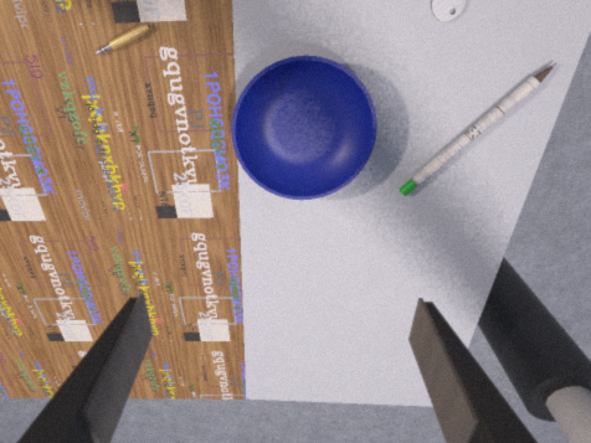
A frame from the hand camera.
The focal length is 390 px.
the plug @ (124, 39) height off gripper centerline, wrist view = 6 cm up
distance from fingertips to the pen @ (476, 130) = 27 cm
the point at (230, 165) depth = 34 cm
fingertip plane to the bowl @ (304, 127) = 23 cm
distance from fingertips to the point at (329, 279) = 29 cm
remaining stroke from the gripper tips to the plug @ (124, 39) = 23 cm
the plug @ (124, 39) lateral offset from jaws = 12 cm left
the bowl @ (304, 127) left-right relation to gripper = right
